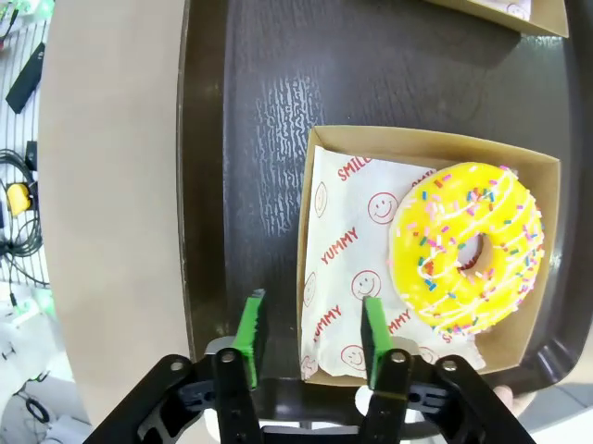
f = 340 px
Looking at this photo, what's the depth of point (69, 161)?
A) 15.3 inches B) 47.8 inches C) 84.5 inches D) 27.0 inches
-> A
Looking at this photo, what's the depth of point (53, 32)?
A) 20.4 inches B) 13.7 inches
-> B
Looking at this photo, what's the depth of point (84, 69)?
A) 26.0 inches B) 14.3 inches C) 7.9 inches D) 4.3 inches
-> B
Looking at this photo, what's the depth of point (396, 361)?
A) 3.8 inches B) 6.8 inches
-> A
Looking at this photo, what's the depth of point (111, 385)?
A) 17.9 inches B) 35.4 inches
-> A
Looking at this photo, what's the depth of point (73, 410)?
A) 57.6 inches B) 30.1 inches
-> A
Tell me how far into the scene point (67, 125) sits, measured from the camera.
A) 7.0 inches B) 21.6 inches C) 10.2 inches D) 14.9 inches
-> D
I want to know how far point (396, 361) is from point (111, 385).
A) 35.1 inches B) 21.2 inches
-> B
